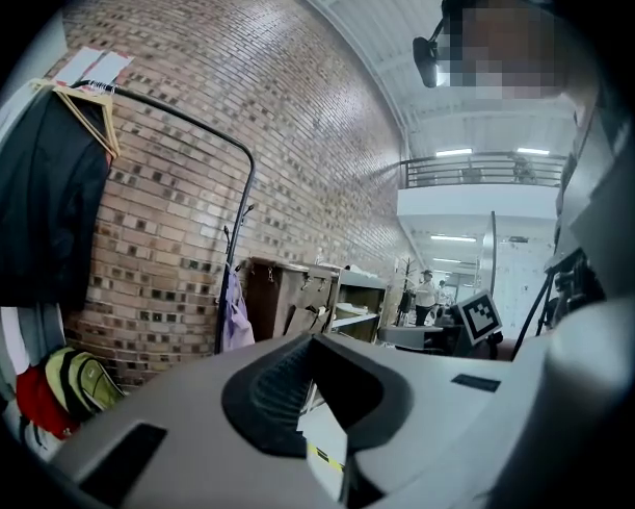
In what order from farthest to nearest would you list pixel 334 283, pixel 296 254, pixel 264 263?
pixel 296 254 → pixel 334 283 → pixel 264 263

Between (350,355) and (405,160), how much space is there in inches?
182.52

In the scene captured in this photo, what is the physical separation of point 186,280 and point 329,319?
2.555ft

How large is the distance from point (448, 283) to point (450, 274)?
0.377 m

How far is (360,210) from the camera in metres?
1.913

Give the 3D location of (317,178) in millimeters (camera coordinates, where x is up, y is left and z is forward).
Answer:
(669, -2, 1305)

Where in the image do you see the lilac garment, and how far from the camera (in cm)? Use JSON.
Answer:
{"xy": [234, 319], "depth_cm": 48.6}

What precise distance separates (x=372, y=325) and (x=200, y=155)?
180.3cm

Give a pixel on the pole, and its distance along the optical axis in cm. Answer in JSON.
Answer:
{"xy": [227, 271], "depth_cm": 60.6}

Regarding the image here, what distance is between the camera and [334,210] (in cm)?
151.6

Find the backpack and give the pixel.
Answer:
(79, 379)

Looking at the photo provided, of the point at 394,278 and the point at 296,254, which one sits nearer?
the point at 296,254

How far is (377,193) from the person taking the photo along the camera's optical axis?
231.0 centimetres

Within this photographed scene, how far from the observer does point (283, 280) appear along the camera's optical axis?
67.0cm

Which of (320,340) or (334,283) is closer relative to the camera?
(320,340)

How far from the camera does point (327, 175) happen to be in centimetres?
140.7

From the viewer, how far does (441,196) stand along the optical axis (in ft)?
8.608

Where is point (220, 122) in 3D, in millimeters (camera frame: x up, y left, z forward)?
(786, 565, 674)

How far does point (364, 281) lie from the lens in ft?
3.282

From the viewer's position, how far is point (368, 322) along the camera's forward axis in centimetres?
133.6

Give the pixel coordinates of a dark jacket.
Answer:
(41, 219)
